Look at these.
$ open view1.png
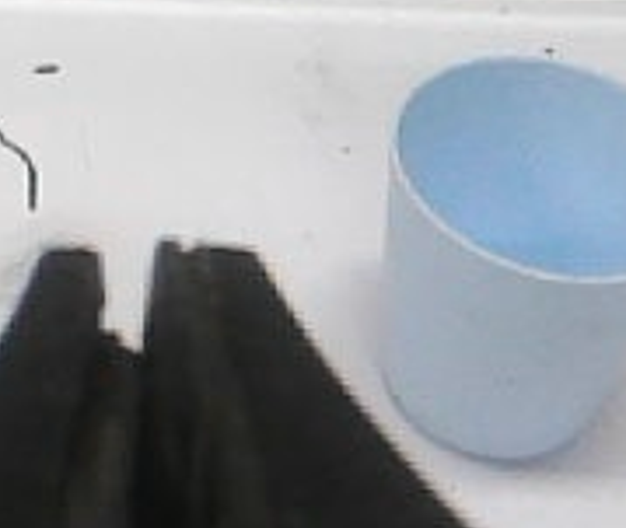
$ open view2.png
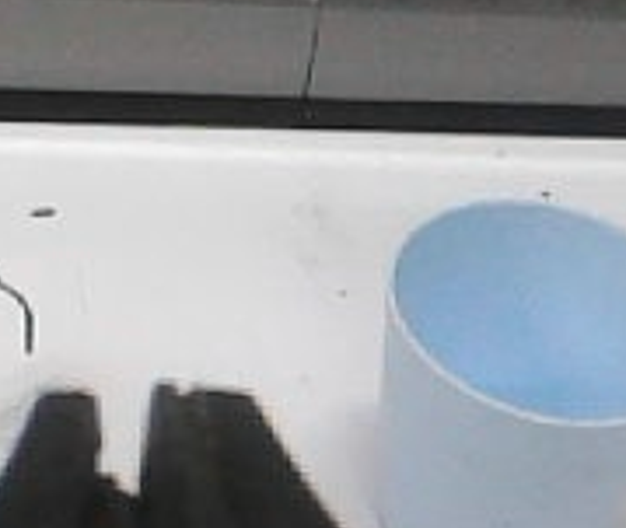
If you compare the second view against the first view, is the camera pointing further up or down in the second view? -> up
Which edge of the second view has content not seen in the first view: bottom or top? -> top
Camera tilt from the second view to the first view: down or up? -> down
